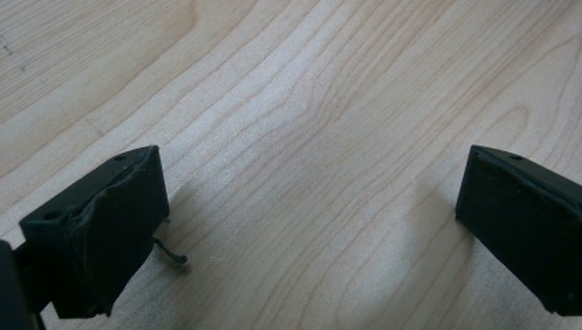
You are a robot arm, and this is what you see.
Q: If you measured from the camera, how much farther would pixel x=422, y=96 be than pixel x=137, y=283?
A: Approximately 2.6 cm.
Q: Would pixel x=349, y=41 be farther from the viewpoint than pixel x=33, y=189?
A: Yes.
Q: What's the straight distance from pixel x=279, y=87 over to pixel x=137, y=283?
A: Approximately 8.1 cm.
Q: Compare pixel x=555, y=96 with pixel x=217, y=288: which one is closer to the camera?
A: Pixel x=217, y=288.
